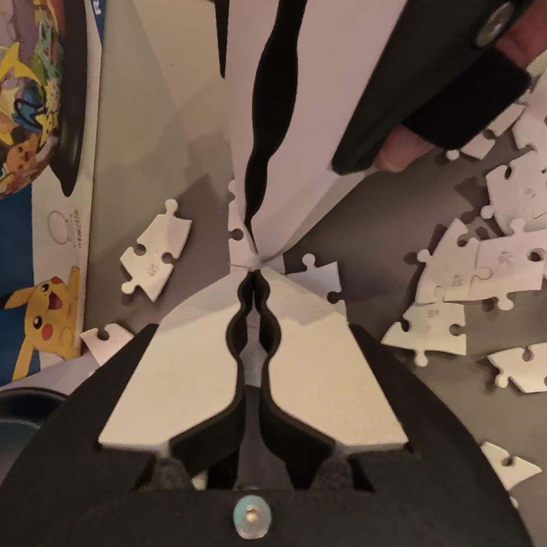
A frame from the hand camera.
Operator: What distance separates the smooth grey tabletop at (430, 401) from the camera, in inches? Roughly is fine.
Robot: 3
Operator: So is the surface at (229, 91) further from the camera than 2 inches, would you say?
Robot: Yep
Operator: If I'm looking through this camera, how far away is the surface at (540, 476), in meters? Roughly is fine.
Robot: 0.15
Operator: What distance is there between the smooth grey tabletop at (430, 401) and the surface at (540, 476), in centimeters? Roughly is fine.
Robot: 13
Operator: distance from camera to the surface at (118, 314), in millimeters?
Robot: 144
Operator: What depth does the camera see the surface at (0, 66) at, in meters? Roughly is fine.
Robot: 0.09
